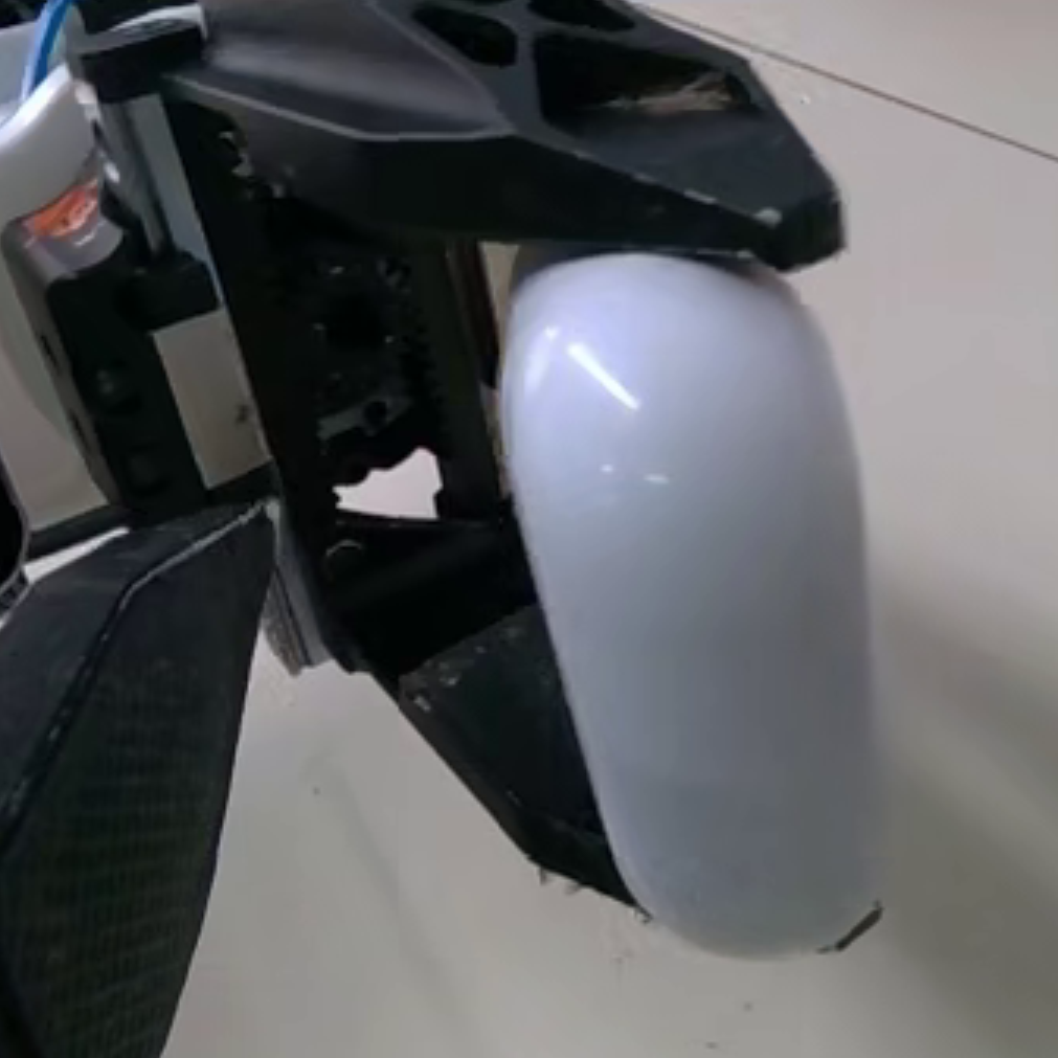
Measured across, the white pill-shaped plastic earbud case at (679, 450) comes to 0.019 m.
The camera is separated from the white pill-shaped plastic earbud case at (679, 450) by 0.067 m.
